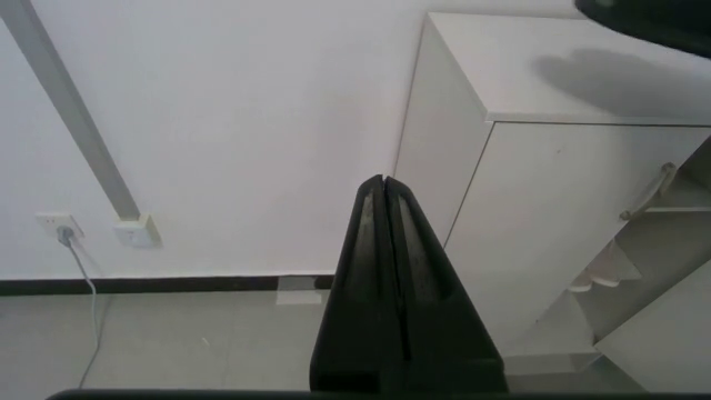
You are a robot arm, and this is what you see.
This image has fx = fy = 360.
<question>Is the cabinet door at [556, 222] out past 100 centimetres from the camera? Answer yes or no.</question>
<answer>No</answer>
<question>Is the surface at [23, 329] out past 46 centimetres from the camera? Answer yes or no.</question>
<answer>Yes</answer>
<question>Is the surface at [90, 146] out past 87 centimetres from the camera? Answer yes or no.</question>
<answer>No</answer>
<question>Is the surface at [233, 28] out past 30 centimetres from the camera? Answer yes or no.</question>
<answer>Yes</answer>
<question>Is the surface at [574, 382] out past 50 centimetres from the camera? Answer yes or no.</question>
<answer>Yes</answer>
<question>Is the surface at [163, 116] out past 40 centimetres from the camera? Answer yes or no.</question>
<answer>Yes</answer>
